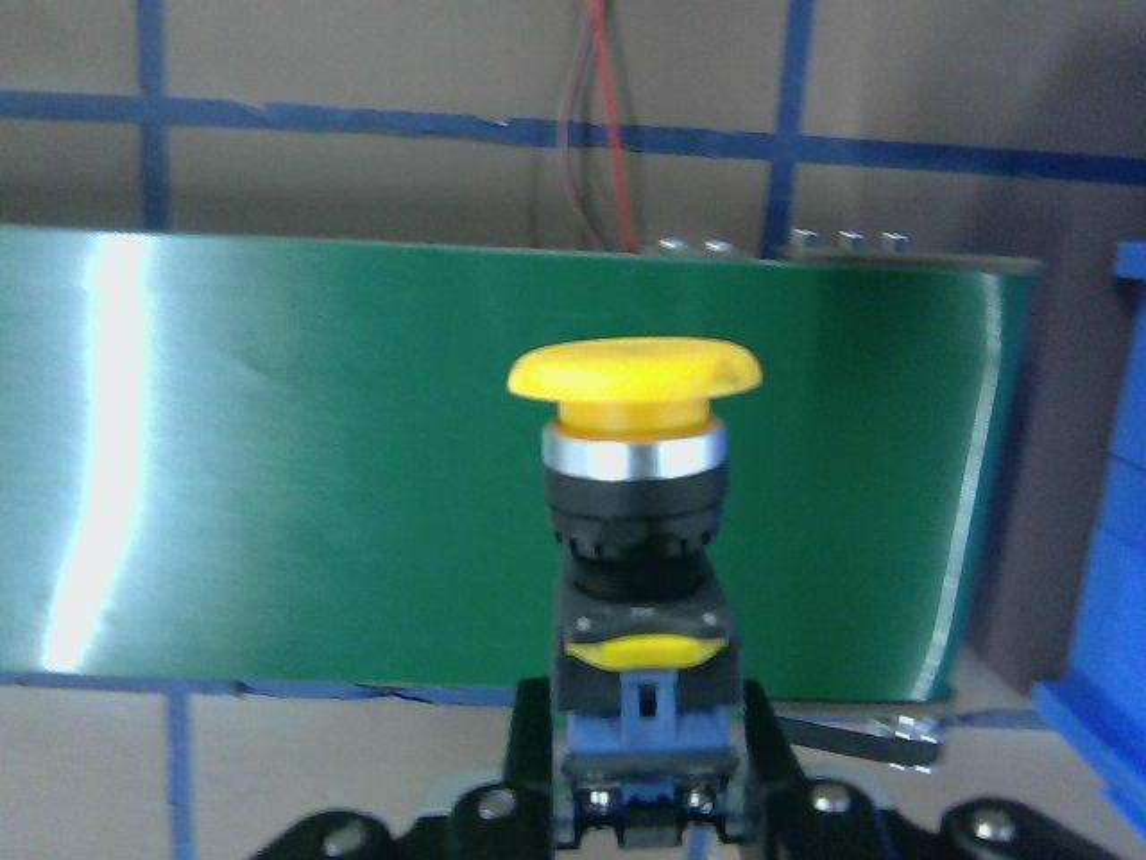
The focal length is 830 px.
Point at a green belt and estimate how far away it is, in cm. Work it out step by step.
Pixel: (271, 468)
Endpoints: (501, 685), (516, 253)
Size in pixels = √((516 - 501)² + (685 - 253)²) = 432 px
Real size ≈ 14.4 cm
Depth = focal length · real size / size in pixels = 830 · 14.4 / 432 = 27.7 cm
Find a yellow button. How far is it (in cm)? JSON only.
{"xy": [632, 373], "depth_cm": 12.4}
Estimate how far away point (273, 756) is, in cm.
37.8
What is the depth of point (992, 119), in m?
0.312
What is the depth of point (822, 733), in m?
0.303
